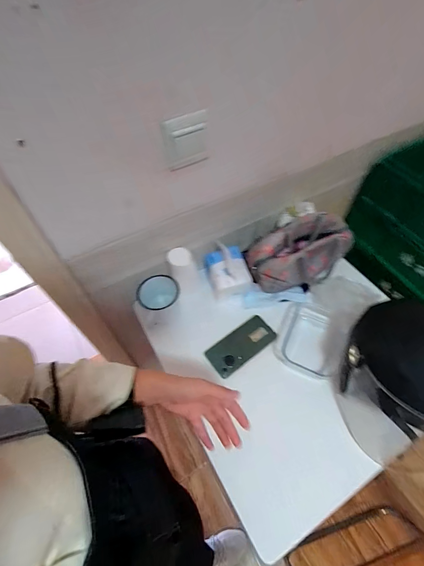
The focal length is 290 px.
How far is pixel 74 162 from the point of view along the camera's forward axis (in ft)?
1.531

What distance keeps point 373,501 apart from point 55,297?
130.1 cm

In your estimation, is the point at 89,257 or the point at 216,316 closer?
the point at 89,257

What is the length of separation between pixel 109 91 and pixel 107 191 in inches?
5.67

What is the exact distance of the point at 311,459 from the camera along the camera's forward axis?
562 mm

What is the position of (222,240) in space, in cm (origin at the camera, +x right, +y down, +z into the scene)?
(2.8, -11.3, 76.0)

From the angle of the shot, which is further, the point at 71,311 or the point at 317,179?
the point at 317,179

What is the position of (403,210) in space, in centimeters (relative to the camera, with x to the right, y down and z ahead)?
(55.2, -20.8, 82.1)

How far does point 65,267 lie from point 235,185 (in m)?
0.394

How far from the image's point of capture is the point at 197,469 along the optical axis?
1.128 meters

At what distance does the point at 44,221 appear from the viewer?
0.457m

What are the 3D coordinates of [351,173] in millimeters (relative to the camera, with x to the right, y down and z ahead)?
(408, -320, 833)

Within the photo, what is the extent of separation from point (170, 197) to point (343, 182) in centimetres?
55.8

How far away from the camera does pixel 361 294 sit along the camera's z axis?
66.3 centimetres

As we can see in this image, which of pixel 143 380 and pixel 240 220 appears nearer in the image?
pixel 143 380

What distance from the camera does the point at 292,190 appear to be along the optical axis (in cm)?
77.1

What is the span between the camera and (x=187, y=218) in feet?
2.107

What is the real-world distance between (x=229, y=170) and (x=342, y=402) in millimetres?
538

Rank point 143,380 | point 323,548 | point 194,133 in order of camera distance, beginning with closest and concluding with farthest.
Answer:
point 143,380 < point 194,133 < point 323,548

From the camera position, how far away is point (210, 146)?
1.716 ft

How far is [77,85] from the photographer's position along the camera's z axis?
40.0 cm

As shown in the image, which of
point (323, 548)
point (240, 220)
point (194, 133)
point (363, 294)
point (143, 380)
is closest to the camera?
point (143, 380)

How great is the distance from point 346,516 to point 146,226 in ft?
4.146
